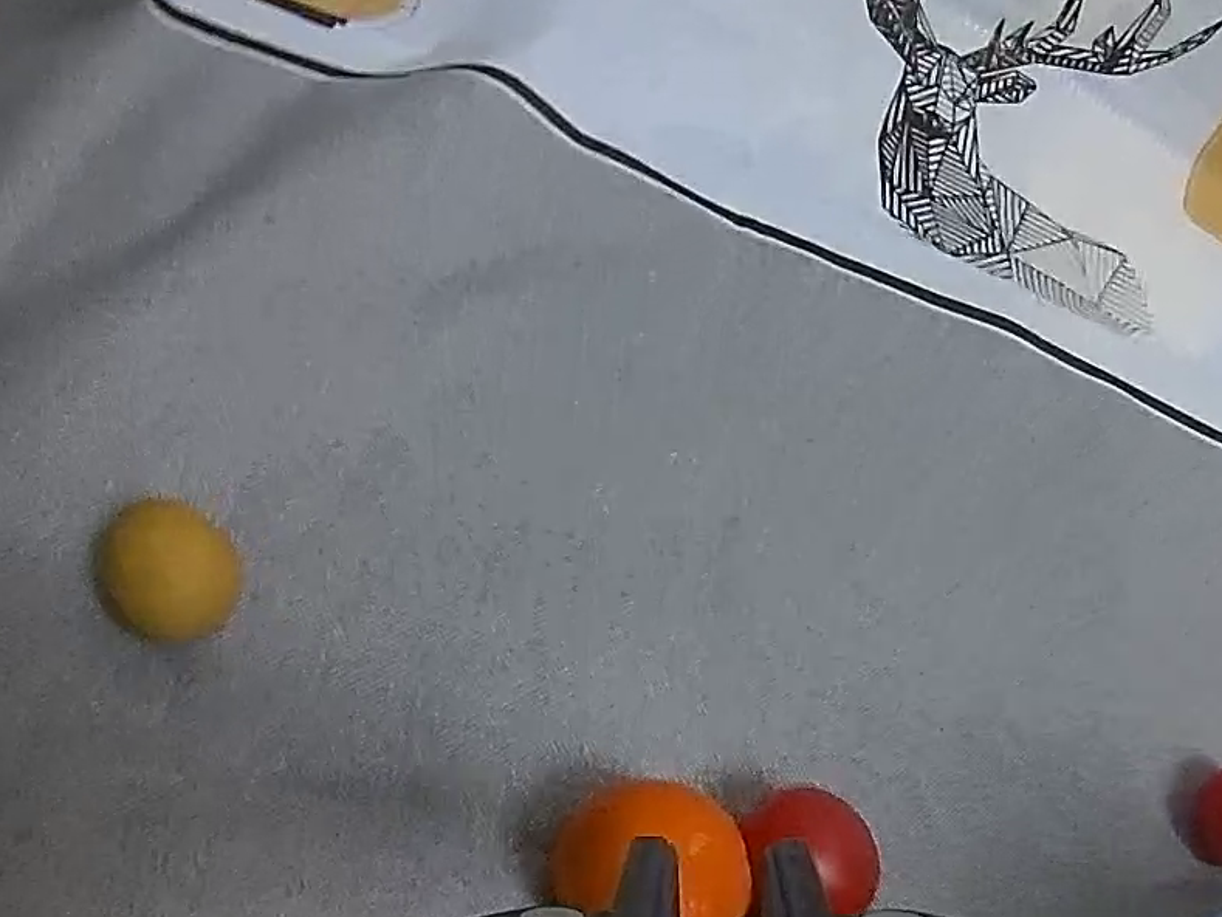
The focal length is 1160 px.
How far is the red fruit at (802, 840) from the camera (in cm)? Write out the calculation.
Physical span ≈ 3.3 cm
Endpoints: (746, 817), (880, 872)
Apparent span = sqrt((880 - 746)^2 + (872 - 817)^2) = 145 px
Distance from the camera = focal length * physical span / apparent span = 1160 * 3.3 / 145 = 26.4 cm
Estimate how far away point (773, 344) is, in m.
0.330
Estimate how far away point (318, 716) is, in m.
0.226
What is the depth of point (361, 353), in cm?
26.4
